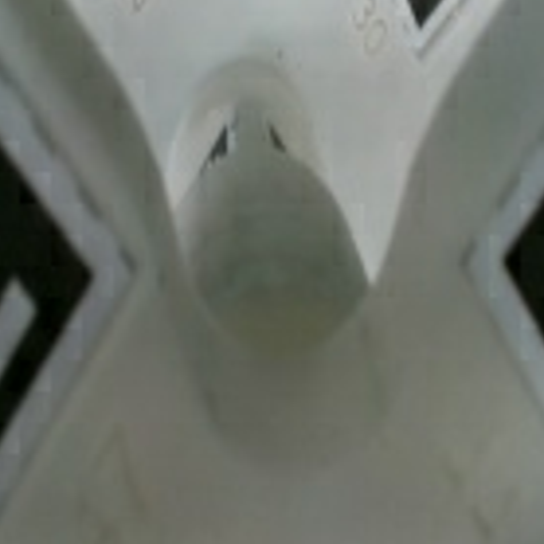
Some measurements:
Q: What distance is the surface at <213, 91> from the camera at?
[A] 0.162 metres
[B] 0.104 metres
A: A
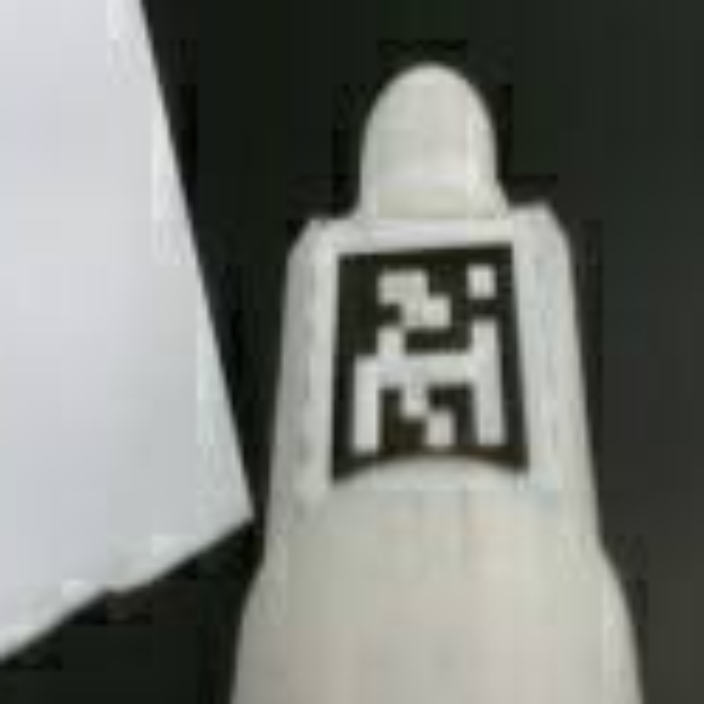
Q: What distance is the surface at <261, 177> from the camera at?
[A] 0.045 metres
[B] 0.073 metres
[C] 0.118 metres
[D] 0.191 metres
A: D
